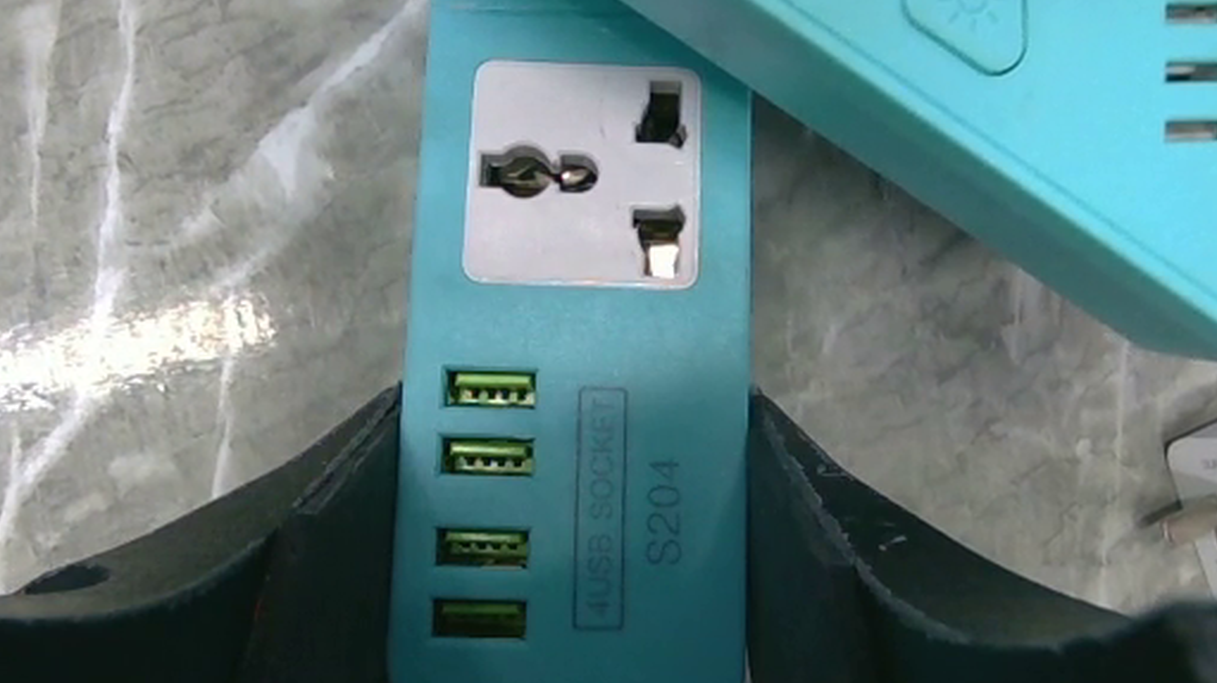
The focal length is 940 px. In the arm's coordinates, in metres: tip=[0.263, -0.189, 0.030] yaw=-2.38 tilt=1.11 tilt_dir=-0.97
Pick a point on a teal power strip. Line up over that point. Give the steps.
Teal power strip: pixel (570, 534)
Spot straight below the gripper: (581, 411)
Offset right in the picture: about -0.007 m
Offset up in the picture: about -0.017 m
Picture right, in the arm's axes = (cos(yaw), sin(yaw)) = (cos(-2.38), sin(-2.38)) = (-0.724, -0.690)
Picture up, in the arm's axes = (-sin(yaw), cos(yaw)) = (0.690, -0.724)
Move = offset right * picture right + offset up * picture up = -0.007 * (-0.724, -0.690) + (-0.017) * (0.690, -0.724) = (-0.007, 0.017) m
Target = tip + move = (0.263, -0.189) + (-0.007, 0.017) = (0.256, -0.172) m
Length of the move = sqrt((-0.007)^2 + 0.017^2) = 0.018 m
Lined up to begin with (within 0.02 m)? 0.018 < 0.02, so yes
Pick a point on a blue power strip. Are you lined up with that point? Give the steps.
Blue power strip: pixel (1132, 94)
Spot straight below the gripper: (581, 411)
Offset right in the picture: about 0.040 m
Offset up in the picture: about 0.031 m
Picture right, in the arm's axes = (cos(yaw), sin(yaw)) = (cos(-2.38), sin(-2.38)) = (-0.724, -0.690)
Picture up, in the arm's axes = (-sin(yaw), cos(yaw)) = (0.690, -0.724)
Move = offset right * picture right + offset up * picture up = 0.040 * (-0.724, -0.690) + 0.031 * (0.690, -0.724) = (-0.008, -0.050) m
Target = tip + move = (0.263, -0.189) + (-0.008, -0.050) = (0.255, -0.239) m
Length of the move = sqrt((-0.008)^2 + (-0.050)^2) = 0.051 m
Lined up (within 0.02 m)? 0.051 >= 0.02, so no
